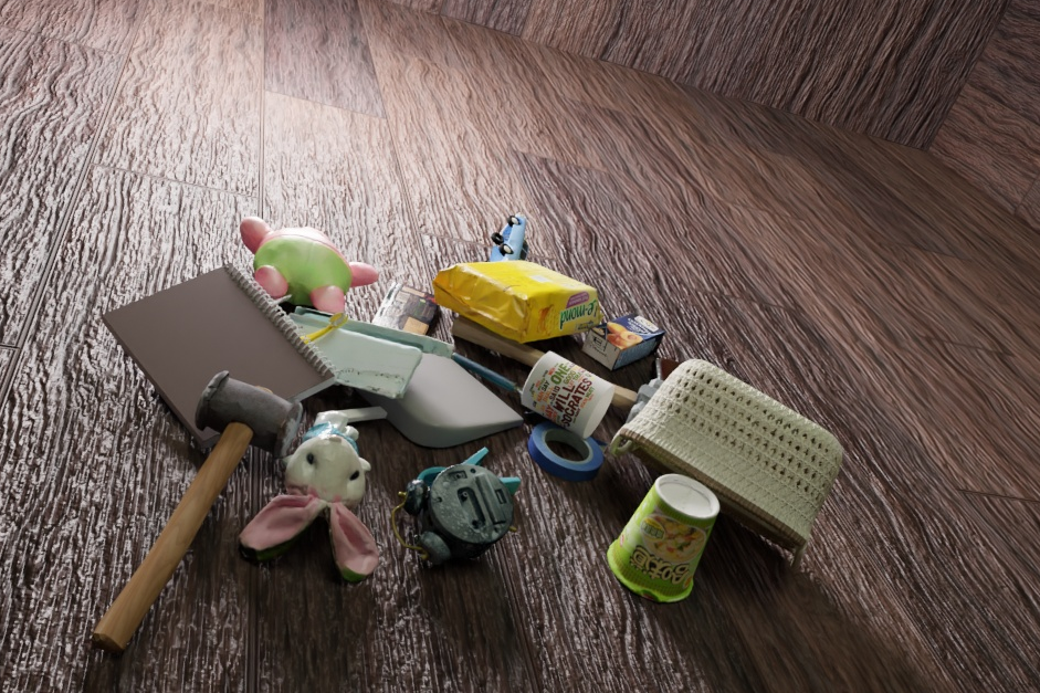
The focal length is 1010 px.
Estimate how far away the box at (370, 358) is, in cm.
119.1
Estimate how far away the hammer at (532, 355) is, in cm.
135.6
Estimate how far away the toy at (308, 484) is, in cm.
98.8
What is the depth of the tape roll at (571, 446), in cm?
122.2
